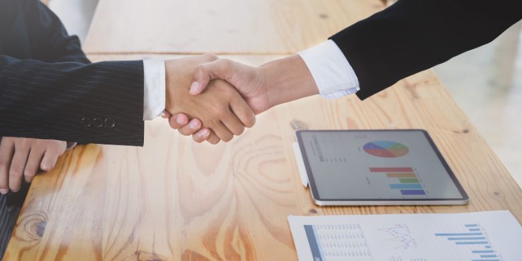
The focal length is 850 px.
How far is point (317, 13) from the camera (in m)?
1.814
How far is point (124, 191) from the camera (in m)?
1.197
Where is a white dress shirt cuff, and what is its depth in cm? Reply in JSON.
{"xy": [330, 70], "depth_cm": 134.9}
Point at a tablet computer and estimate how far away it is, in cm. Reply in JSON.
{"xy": [377, 168], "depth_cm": 123.2}
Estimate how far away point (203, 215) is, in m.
1.156
